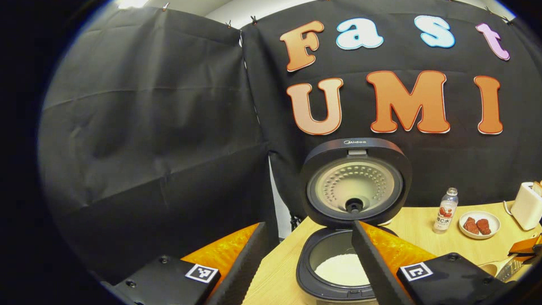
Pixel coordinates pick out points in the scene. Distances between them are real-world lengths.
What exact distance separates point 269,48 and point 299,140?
75.0 cm

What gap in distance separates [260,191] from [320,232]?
32.09 inches

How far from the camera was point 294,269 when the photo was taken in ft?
1.518

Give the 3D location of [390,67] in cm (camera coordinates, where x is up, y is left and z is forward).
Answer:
(44.1, -50.8, 58.5)

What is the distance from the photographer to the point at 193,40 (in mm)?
801

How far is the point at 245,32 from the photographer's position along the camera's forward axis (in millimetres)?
1132

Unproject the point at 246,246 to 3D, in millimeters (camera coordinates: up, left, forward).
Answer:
(-71, 19, 105)

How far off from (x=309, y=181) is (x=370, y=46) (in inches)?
30.92

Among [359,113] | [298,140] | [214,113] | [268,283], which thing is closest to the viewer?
[268,283]

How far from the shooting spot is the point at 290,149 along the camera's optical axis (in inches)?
47.44

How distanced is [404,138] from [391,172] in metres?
0.499

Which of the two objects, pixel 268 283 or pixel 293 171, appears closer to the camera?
pixel 268 283

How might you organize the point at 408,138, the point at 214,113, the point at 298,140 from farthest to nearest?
the point at 298,140 > the point at 214,113 > the point at 408,138

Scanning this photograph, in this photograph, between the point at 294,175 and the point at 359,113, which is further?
the point at 294,175

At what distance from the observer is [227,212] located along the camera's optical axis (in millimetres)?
921

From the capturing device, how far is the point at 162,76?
0.652 m

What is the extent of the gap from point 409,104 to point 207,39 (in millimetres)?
1213

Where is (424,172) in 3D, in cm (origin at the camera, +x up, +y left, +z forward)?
(-10.4, -67.8, 58.6)

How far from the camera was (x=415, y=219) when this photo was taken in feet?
1.668

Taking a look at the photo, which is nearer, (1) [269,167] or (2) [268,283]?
(2) [268,283]

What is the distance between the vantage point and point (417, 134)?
22.77 inches

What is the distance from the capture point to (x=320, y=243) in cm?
36.3

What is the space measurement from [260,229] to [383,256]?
95 millimetres
